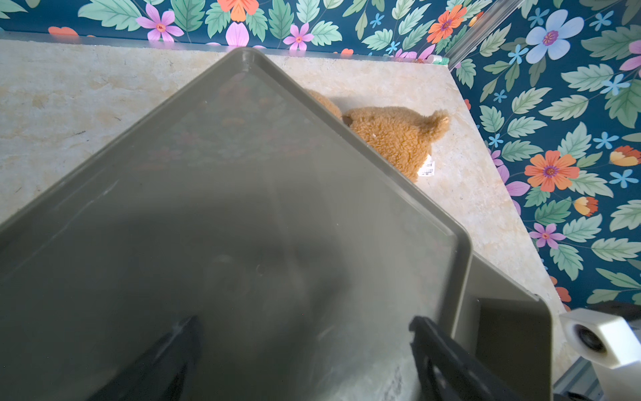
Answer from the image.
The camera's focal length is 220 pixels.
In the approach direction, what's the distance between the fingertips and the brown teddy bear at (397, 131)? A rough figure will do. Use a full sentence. In the gripper's forward direction, the gap from the tips to the brown teddy bear at (397, 131) measures 0.23 metres.
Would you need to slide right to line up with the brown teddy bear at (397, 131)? Yep
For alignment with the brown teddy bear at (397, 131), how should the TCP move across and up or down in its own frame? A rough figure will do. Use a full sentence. The in-plane displacement from the gripper axis to the brown teddy bear at (397, 131) amounts to 0.11 metres to the right and 0.04 metres up.
